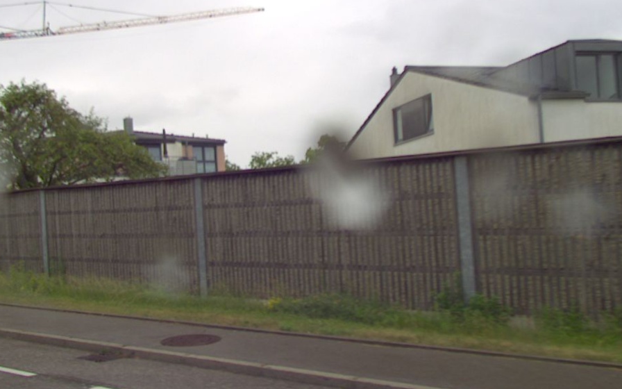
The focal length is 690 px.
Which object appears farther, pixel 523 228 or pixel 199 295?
pixel 199 295

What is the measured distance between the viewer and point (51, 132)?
20.7 meters

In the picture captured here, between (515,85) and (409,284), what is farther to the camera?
(515,85)

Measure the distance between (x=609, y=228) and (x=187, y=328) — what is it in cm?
559

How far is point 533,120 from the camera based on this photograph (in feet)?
60.7

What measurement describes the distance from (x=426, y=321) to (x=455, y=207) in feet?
5.24

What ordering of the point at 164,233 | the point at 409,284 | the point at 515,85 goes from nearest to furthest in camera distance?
the point at 409,284
the point at 164,233
the point at 515,85

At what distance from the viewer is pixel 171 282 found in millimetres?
12801

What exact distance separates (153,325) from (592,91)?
15941 mm

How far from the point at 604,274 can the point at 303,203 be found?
14.6 feet

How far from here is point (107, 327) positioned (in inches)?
396

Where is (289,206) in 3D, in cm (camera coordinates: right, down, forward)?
(-37, 19, 1133)

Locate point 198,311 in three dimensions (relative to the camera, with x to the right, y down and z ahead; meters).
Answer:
(-1.86, 1.86, 11.16)

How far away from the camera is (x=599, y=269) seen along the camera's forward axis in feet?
28.6

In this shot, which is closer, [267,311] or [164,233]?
[267,311]

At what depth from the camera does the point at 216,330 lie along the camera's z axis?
9540 millimetres

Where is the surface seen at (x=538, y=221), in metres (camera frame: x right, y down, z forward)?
(2.85, 0.34, 9.16)

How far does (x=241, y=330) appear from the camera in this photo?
9.35 meters

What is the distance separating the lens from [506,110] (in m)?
19.3

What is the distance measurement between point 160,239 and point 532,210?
22.7 ft

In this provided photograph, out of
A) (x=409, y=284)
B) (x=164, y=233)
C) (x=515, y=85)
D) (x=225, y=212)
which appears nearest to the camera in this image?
(x=409, y=284)

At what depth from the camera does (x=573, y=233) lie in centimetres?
890

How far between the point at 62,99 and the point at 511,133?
534 inches
